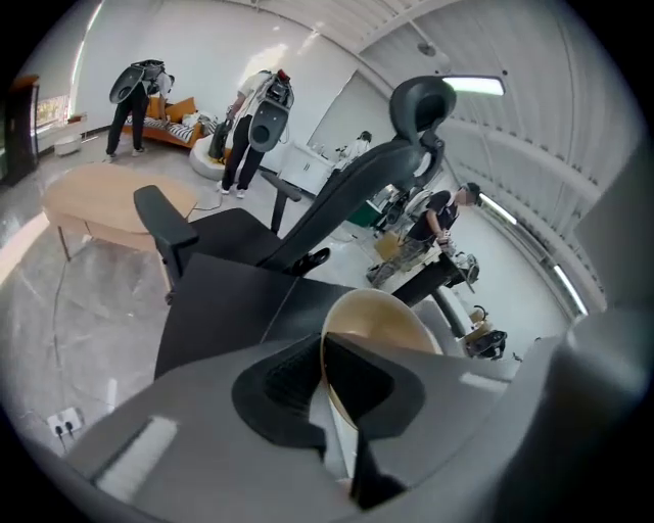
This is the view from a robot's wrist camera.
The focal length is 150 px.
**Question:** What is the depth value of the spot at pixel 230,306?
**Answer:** Relative to the camera, the spot at pixel 230,306 sits at a depth of 17.0 centimeters.

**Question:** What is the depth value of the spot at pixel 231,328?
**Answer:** Relative to the camera, the spot at pixel 231,328 sits at a depth of 15.4 centimeters.

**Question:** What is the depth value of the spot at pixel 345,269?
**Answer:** Relative to the camera, the spot at pixel 345,269 sits at a depth of 195.7 centimeters.

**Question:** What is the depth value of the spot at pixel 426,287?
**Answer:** Relative to the camera, the spot at pixel 426,287 sits at a depth of 27.1 centimeters.

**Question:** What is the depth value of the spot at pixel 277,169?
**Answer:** Relative to the camera, the spot at pixel 277,169 sits at a depth of 269.8 centimeters.

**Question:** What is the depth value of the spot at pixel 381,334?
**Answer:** Relative to the camera, the spot at pixel 381,334 sits at a depth of 14.2 centimeters.

